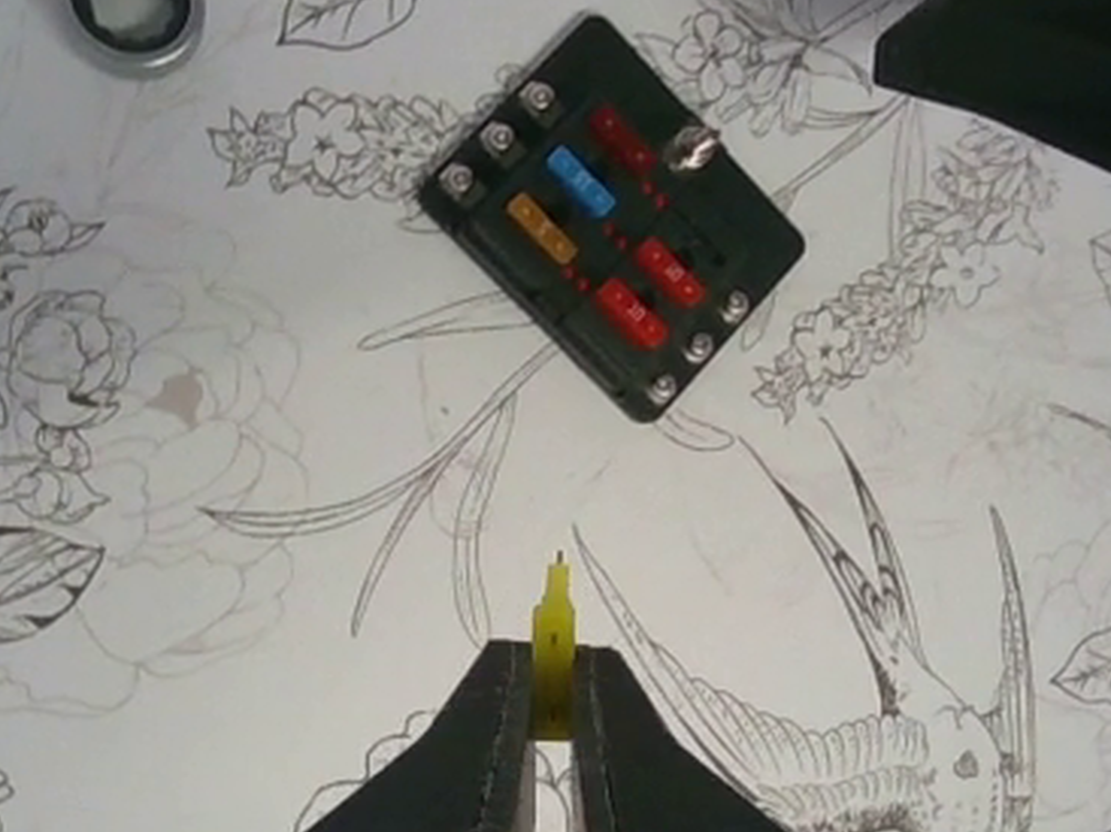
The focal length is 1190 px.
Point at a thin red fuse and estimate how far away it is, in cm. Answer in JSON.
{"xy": [637, 322], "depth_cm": 28.7}
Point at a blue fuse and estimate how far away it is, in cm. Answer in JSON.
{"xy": [561, 164], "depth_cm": 28.1}
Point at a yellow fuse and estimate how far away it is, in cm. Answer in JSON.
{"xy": [522, 210], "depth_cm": 28.0}
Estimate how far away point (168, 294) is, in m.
0.285
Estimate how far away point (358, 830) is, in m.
0.086
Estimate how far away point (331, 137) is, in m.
0.294
